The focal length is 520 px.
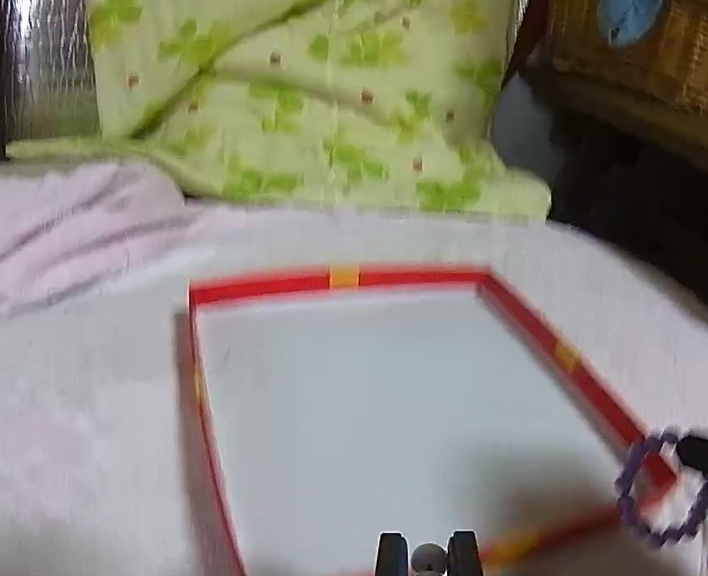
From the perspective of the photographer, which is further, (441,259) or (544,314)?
(441,259)

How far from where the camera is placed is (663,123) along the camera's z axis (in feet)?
2.183

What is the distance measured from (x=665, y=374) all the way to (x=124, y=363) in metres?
0.473

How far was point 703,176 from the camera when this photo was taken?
0.912m

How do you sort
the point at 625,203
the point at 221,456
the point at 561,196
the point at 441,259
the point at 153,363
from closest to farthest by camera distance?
the point at 221,456
the point at 153,363
the point at 441,259
the point at 625,203
the point at 561,196

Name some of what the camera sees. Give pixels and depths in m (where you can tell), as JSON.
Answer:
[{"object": "wicker basket", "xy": [671, 39], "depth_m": 0.604}, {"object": "green quilt", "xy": [293, 23], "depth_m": 0.811}, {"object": "purple bracelet", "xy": [663, 486]}, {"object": "red-rimmed tray", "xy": [217, 418]}]

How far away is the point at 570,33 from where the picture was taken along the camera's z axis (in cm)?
74.8

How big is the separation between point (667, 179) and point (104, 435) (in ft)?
3.807

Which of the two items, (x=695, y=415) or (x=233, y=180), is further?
(x=233, y=180)

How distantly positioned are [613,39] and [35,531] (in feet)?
2.652

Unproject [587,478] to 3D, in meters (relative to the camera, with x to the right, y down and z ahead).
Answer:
(0.147, 0.115, 0.284)

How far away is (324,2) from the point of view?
821 mm

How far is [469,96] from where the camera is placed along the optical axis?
0.900 m

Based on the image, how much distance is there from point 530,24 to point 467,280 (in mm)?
720

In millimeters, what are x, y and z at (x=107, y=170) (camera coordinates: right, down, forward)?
(-258, -136, 494)

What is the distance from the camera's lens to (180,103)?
0.793 meters

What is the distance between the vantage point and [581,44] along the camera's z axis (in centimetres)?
72.9

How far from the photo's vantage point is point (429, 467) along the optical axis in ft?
0.916
